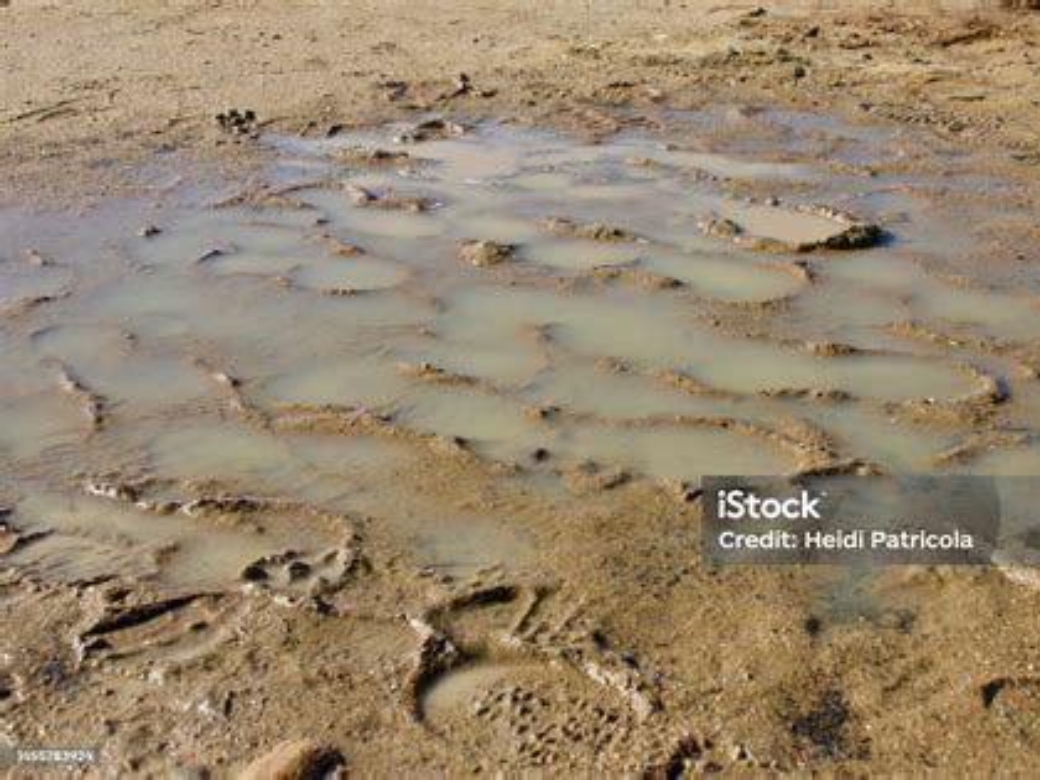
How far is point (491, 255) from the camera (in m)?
4.766
